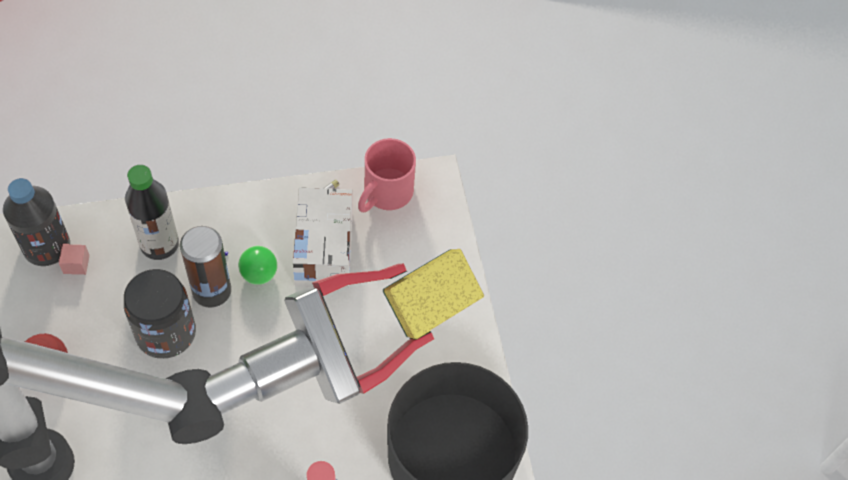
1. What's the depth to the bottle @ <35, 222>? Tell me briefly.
The estimated depth of the bottle @ <35, 222> from the camera is 1.51 m.
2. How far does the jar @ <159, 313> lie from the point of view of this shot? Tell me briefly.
The range from the camera to the jar @ <159, 313> is 1.45 m.
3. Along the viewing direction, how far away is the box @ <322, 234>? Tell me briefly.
The box @ <322, 234> is at a depth of 1.57 m.
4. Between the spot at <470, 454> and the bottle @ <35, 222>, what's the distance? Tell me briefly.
The vector from the spot at <470, 454> to the bottle @ <35, 222> has a length of 0.63 m.
